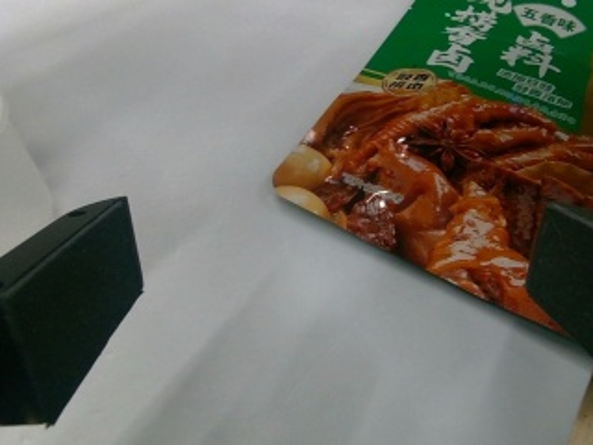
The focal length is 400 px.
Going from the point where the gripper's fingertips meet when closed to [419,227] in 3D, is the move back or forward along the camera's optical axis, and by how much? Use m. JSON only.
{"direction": "forward", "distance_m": 0.038}

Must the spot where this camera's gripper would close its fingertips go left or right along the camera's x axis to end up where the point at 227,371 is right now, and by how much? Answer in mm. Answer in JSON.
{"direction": "left", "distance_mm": 34}

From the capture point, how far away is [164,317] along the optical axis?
0.444ft

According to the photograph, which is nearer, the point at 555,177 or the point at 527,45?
the point at 555,177

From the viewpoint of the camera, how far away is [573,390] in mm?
126

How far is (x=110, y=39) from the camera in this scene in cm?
22.3

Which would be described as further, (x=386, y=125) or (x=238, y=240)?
(x=386, y=125)

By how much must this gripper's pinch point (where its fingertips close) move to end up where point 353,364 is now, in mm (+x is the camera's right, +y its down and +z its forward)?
(6, 44, 17)

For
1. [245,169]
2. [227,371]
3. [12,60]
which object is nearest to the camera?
[227,371]

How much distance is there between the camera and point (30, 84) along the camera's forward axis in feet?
0.66

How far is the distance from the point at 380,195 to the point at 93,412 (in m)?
0.12

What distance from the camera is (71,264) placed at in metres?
0.07

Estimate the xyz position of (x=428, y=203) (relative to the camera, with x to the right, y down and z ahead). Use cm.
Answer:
(5.1, -0.8, 15.4)

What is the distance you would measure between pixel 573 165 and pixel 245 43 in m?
0.17

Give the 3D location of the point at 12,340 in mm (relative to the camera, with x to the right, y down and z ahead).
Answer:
(-41, 17, 58)

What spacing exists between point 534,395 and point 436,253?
0.05 metres

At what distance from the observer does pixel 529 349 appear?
133 mm

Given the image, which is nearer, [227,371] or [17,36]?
[227,371]

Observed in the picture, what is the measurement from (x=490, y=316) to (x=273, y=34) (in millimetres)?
188

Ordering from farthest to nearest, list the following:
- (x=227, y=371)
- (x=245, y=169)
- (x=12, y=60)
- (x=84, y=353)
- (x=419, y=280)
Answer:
(x=12, y=60)
(x=245, y=169)
(x=419, y=280)
(x=227, y=371)
(x=84, y=353)

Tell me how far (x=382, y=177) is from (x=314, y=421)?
0.09 m

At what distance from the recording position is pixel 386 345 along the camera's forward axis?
0.13 metres

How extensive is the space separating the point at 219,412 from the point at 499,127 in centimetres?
15.9

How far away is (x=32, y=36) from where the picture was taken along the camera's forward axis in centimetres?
22.2

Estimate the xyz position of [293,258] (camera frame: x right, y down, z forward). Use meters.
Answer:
(-0.001, 0.013, 0.150)

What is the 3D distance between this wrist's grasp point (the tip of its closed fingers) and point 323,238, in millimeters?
44

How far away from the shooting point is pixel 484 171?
160 millimetres
